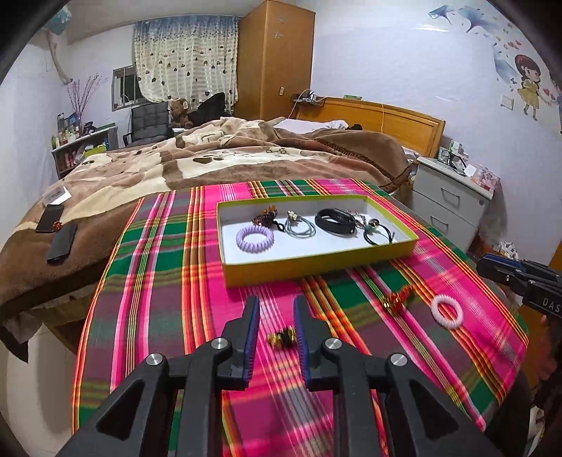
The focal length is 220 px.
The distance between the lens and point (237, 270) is 8.4 inches.
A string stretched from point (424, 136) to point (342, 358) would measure 57.4 inches.
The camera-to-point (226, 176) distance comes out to 26.6 inches.
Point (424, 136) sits 38.8 inches from the camera.
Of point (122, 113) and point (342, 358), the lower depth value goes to point (342, 358).
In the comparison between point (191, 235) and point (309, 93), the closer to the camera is point (191, 235).
